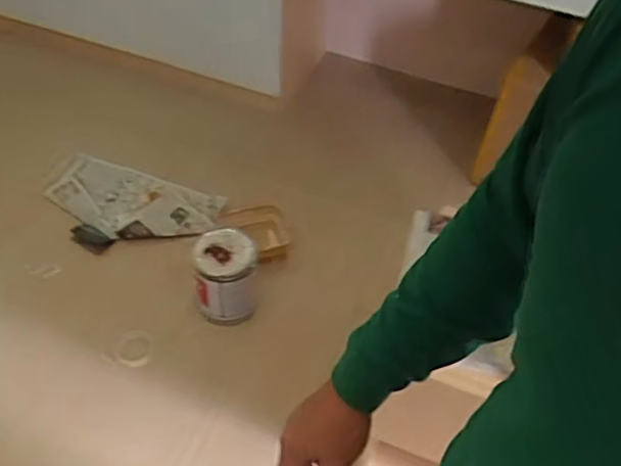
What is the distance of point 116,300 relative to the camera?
5.391ft

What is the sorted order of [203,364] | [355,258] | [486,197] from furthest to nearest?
[355,258]
[203,364]
[486,197]

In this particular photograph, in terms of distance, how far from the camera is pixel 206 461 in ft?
4.600

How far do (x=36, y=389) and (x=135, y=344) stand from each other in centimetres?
23.8

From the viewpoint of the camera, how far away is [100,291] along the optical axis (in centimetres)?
165.4

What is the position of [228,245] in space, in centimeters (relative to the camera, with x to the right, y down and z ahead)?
(-19.6, 3.0, 155.4)

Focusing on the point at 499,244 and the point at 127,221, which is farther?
the point at 127,221

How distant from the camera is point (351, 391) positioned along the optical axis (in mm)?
576

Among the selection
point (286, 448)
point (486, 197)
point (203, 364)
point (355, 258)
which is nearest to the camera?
point (486, 197)

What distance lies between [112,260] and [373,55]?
126.7 cm

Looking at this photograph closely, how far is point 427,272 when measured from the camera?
1.833ft

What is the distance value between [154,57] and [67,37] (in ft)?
1.099

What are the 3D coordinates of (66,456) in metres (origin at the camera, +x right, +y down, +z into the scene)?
(-0.511, 0.468, 1.366)

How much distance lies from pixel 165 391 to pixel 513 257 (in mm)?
1161

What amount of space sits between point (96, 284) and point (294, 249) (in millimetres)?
524

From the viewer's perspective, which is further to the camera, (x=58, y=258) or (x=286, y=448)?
(x=58, y=258)

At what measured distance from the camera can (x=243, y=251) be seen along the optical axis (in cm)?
153.8

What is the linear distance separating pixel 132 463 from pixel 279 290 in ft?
1.774

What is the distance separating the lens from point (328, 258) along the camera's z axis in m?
1.741

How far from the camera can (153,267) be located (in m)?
1.719

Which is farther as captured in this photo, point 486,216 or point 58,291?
point 58,291

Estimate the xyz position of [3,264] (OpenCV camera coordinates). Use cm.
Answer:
(-80.2, 8.1, 170.2)

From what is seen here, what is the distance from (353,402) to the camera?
0.586m
